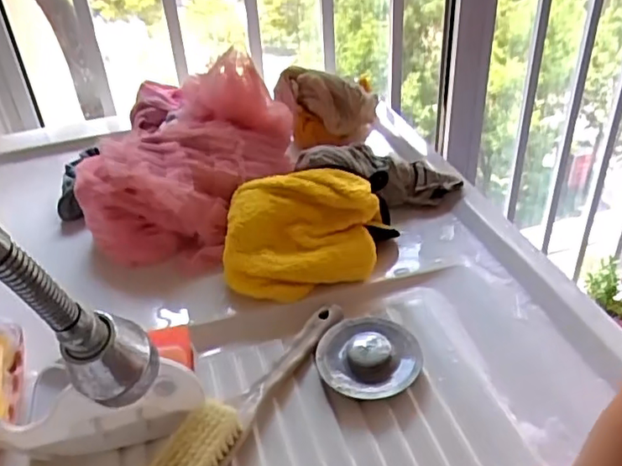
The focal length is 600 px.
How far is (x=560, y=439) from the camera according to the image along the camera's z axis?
16.99 inches

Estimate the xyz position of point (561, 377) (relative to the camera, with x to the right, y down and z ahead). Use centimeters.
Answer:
(19.6, 11.3, 46.8)

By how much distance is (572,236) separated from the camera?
1581mm

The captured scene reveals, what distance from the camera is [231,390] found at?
1.753ft

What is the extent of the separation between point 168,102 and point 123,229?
0.752ft

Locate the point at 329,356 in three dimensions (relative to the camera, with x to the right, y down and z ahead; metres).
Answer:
(0.015, 0.099, 0.480)

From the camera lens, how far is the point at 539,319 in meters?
0.512

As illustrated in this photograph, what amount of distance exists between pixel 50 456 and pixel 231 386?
156mm

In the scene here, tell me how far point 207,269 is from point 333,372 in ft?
0.618

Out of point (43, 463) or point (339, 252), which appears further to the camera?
point (339, 252)

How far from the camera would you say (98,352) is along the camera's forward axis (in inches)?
10.72

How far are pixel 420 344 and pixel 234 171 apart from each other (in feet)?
0.833

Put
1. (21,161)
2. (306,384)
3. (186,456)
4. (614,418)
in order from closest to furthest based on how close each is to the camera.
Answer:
1. (614,418)
2. (186,456)
3. (306,384)
4. (21,161)

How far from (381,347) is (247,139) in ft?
0.918

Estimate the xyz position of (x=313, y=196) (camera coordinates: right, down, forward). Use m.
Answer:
(0.002, -0.034, 0.552)

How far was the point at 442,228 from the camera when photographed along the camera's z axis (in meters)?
0.623

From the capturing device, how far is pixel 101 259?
0.617 meters

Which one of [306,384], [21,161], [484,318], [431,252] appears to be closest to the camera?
[306,384]

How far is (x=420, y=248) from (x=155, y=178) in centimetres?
27.1

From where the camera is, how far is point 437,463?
421mm

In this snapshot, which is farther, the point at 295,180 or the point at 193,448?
the point at 295,180

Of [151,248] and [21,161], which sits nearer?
[151,248]

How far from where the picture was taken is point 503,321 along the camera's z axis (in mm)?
523
